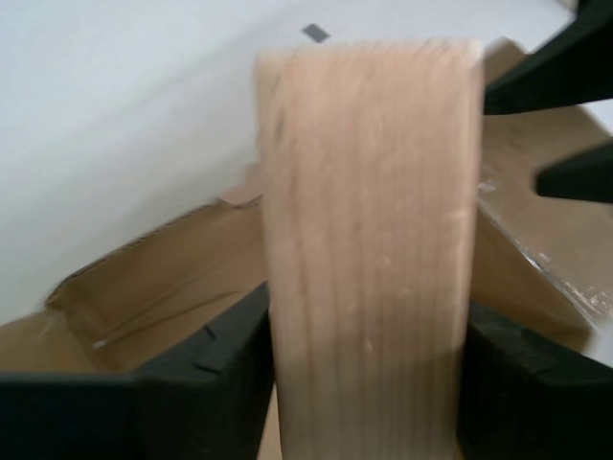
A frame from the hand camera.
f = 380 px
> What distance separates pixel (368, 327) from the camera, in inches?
2.9
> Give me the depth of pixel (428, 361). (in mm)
75
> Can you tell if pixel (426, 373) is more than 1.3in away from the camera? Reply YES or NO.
YES
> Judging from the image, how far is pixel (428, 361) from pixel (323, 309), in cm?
2.4
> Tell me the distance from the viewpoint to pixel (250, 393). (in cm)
7.6
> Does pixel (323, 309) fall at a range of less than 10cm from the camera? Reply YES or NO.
YES
